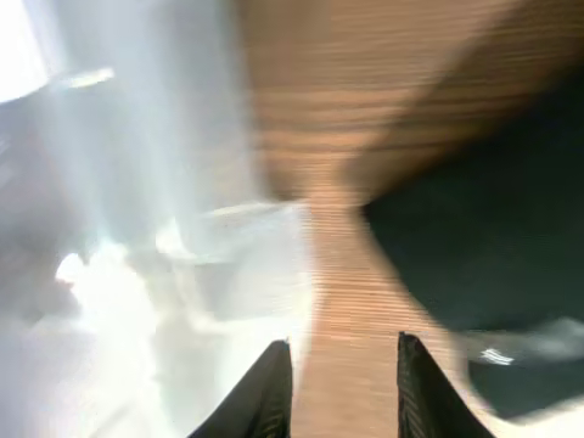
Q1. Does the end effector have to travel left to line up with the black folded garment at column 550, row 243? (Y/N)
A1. N.

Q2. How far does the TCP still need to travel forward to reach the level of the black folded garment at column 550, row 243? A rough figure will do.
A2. Approximately 0.09 metres.

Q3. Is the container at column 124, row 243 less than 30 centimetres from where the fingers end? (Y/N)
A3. Y.

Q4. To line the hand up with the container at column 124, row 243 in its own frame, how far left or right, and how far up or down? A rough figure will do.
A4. Left: 0.12 metres; down: 0.04 metres.

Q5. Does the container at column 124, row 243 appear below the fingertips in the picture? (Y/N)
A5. N.

